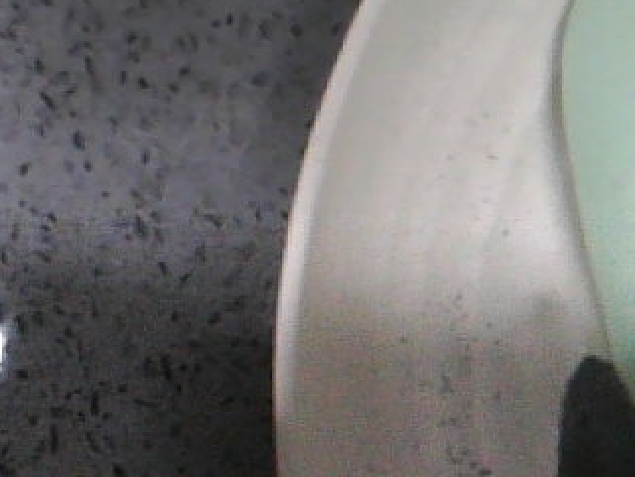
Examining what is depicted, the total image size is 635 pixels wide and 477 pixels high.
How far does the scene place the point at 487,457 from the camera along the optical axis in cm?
15.2

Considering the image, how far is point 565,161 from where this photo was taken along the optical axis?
151mm

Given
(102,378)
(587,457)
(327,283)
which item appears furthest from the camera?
(102,378)

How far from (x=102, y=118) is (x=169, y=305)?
0.03m

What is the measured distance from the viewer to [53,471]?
0.491ft

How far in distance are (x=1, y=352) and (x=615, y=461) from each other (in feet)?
0.30

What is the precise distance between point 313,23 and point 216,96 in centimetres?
1.8

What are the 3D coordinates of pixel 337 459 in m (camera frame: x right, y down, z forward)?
(0.003, 0.030, 0.134)

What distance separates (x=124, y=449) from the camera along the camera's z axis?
150 millimetres

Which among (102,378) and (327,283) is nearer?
(327,283)

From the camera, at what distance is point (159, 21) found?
15.0 cm

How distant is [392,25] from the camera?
125 mm

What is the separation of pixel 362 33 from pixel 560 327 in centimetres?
6.0

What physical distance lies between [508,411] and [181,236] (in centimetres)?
5.7

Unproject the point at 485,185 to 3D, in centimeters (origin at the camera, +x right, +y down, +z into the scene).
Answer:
(2.5, -0.8, 14.9)

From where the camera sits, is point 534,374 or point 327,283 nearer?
point 327,283

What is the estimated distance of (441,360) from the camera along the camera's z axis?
0.15 m

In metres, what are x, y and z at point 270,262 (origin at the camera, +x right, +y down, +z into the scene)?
(-0.007, 0.004, 0.152)

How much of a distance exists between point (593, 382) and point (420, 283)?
0.123 feet

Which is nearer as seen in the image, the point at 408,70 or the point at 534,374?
the point at 408,70

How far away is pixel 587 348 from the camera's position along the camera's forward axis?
0.506 feet

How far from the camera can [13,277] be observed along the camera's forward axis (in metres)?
0.15

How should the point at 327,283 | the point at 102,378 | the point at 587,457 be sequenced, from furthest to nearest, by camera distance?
1. the point at 102,378
2. the point at 327,283
3. the point at 587,457
